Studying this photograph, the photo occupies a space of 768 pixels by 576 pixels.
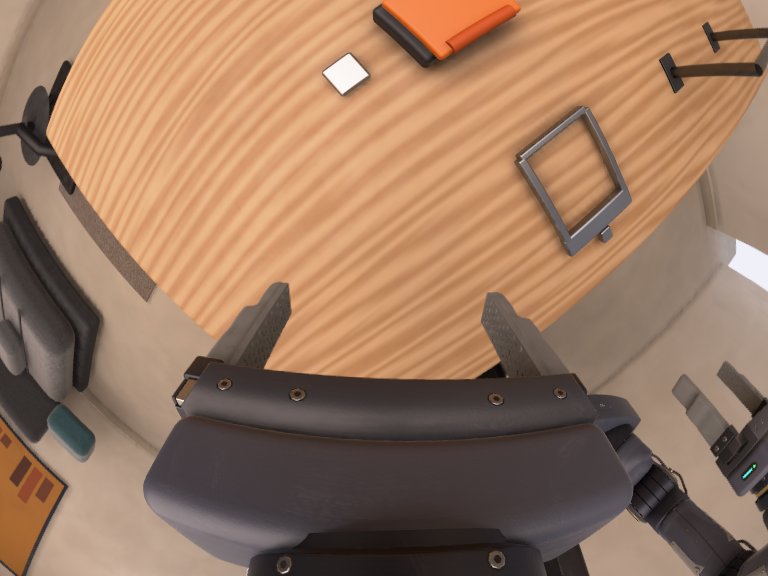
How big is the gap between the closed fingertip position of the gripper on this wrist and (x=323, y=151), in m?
0.216

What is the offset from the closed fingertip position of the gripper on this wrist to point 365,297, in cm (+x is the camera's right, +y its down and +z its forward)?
(-2.6, 0.4, 20.9)

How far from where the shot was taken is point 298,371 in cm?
42.7

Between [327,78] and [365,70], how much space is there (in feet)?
0.134

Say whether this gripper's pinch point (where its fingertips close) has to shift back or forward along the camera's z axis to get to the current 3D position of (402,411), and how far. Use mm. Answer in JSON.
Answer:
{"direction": "back", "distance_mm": 98}

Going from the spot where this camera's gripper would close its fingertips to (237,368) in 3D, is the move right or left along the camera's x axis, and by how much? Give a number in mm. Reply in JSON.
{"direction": "left", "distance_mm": 43}

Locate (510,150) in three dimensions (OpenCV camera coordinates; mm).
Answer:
(145, -158, 292)

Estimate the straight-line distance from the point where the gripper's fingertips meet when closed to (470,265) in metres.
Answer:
0.220

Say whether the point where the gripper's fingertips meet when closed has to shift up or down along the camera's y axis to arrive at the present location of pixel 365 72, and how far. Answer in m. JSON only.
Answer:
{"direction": "up", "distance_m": 0.233}

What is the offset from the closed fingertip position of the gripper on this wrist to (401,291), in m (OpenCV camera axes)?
(0.020, -0.004, 0.205)

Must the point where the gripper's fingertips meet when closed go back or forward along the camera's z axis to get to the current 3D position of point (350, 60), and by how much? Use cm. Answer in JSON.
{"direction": "forward", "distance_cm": 8.0}

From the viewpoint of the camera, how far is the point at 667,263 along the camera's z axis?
1.174 m

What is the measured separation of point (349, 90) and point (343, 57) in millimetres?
40

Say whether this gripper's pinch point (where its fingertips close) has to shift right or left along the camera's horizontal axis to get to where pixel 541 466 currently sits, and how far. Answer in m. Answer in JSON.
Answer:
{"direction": "right", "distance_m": 0.031}

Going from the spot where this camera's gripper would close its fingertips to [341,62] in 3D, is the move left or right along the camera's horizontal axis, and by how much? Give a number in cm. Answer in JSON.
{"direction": "left", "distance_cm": 4.7}

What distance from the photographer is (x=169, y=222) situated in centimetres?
32.2

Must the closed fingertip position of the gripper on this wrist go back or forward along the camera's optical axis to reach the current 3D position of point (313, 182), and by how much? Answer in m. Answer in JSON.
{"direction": "forward", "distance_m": 0.146}

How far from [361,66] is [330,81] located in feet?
0.119

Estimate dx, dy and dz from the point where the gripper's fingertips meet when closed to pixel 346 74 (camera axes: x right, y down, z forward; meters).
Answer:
(-0.042, -0.231, 0.087)

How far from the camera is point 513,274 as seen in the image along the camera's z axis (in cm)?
36.0
